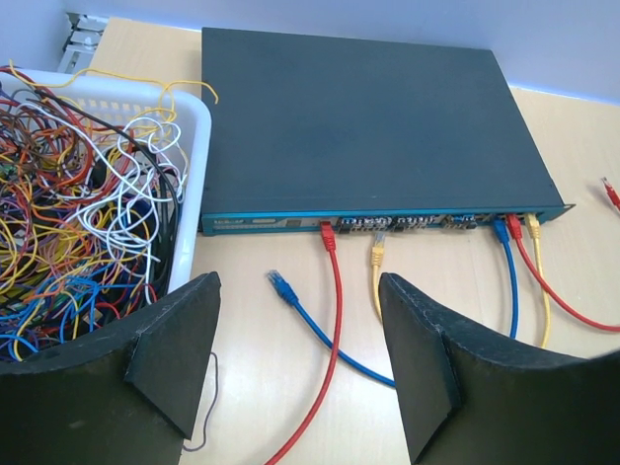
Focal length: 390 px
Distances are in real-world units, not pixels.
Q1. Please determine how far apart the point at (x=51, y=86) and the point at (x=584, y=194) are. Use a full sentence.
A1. The point at (x=584, y=194) lies at a distance from the point at (x=51, y=86) of about 0.661 m.

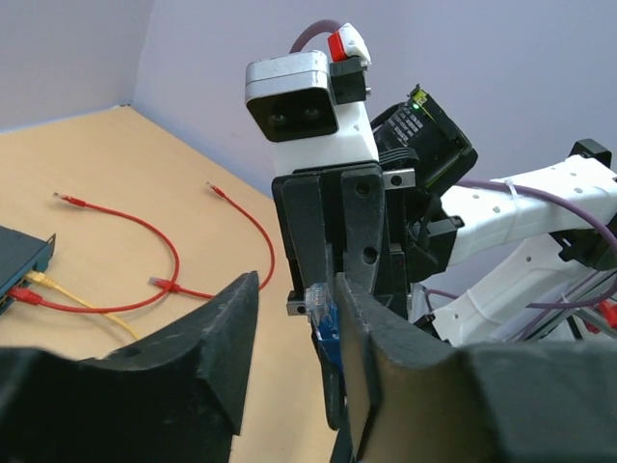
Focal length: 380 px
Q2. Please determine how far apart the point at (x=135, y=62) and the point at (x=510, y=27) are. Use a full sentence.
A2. The point at (x=510, y=27) lies at a distance from the point at (x=135, y=62) of about 0.733 m.

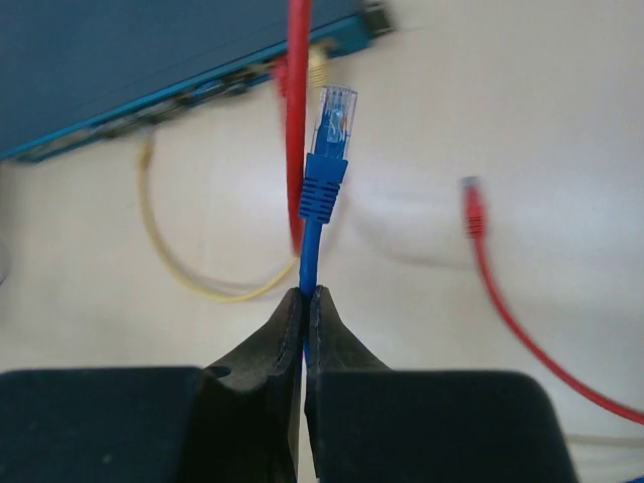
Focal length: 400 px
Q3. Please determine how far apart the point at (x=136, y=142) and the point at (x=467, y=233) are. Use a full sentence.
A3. The point at (x=467, y=233) lies at a distance from the point at (x=136, y=142) of about 0.340 m.

